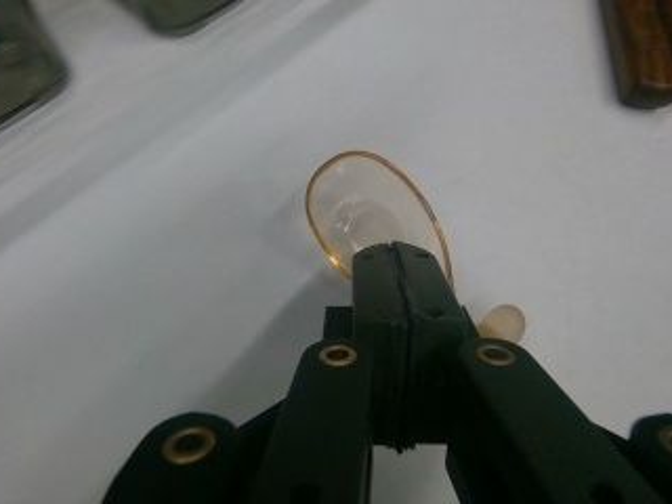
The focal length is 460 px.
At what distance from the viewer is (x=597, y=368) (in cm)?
11.2

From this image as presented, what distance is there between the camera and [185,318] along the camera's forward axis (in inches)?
4.33

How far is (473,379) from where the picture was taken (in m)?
0.063

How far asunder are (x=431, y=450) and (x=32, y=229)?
0.109 meters

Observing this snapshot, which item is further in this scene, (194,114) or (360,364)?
(194,114)

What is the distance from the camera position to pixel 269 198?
0.124 metres

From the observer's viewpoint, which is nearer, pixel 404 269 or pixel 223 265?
pixel 404 269

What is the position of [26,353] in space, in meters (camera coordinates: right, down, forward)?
(-0.070, 0.023, 0.104)

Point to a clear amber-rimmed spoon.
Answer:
(366, 211)

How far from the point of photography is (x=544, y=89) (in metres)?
0.148

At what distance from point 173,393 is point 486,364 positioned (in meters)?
0.071

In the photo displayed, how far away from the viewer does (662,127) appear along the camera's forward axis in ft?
0.477

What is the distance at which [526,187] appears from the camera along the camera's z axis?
0.433 feet

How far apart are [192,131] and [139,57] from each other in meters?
0.032

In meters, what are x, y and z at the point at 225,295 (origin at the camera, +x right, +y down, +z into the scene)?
(-0.027, 0.011, 0.113)

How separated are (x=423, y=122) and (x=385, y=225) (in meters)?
0.043

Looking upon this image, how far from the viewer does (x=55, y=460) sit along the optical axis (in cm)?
9.6

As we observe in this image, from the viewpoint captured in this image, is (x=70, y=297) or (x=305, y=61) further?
(x=305, y=61)
